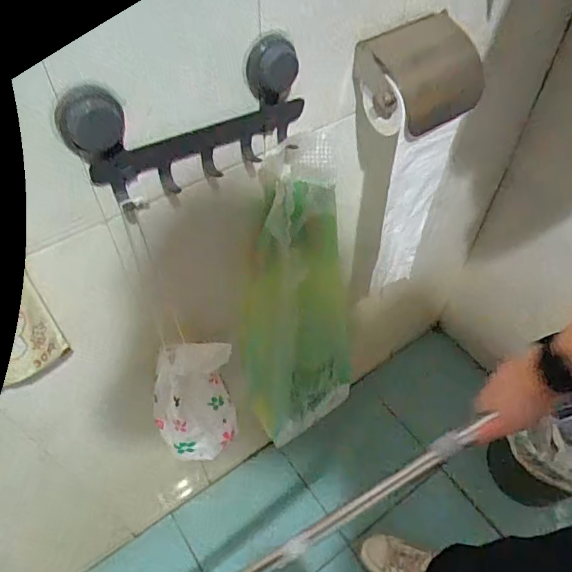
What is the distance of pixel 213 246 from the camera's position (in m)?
0.689

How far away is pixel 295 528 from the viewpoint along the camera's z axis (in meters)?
1.153

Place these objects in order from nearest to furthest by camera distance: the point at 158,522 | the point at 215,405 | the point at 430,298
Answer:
the point at 215,405 < the point at 158,522 < the point at 430,298

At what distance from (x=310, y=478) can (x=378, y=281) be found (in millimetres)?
616

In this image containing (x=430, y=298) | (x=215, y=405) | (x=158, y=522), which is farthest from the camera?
(x=430, y=298)

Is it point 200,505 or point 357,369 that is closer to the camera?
point 200,505

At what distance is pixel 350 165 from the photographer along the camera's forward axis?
729mm

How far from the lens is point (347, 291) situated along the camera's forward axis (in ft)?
3.365

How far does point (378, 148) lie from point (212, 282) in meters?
0.316

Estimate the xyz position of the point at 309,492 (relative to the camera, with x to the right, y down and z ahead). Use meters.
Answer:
(0.055, 0.491, 1.171)

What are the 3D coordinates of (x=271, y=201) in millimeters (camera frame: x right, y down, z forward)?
(-19, -109, 634)

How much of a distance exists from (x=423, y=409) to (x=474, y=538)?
0.368m

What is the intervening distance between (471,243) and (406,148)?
0.703 metres

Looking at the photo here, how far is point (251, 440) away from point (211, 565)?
279 millimetres

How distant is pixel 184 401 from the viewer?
685 mm

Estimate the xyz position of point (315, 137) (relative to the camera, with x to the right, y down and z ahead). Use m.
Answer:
(0.035, -0.174, 0.581)

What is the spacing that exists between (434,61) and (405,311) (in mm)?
854

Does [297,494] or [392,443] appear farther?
[392,443]

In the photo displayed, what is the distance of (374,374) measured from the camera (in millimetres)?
1386

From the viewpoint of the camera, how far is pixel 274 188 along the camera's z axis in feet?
2.010

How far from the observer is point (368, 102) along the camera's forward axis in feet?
1.890

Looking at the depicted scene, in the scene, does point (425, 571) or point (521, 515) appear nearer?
point (425, 571)

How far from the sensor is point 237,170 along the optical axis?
574 millimetres
